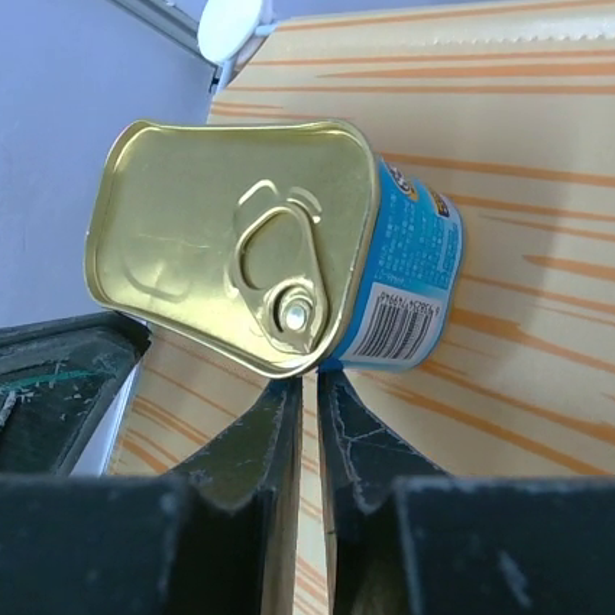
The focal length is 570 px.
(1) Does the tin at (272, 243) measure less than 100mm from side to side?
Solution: yep
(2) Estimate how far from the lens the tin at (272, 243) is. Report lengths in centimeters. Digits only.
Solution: 12.5
